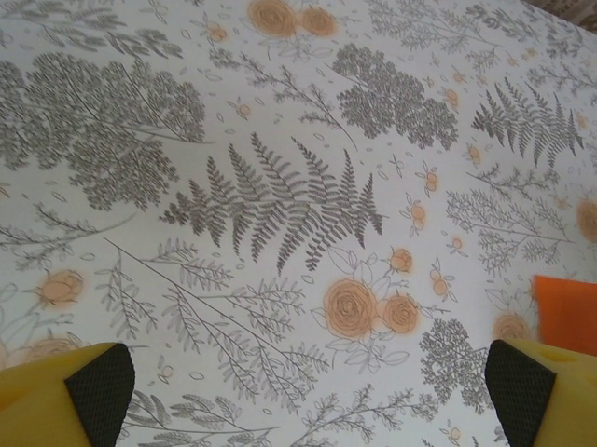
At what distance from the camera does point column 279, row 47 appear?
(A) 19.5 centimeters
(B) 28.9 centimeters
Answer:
B
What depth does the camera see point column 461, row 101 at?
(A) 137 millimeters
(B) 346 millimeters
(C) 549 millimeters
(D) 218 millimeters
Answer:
B
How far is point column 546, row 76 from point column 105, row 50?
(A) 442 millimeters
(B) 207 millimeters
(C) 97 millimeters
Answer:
A
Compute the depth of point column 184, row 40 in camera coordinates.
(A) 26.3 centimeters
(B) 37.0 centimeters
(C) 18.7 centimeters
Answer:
A
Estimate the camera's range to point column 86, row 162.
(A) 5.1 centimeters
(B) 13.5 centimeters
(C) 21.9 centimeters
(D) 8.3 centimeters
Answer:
C
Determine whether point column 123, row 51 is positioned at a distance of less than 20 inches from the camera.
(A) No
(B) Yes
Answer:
B
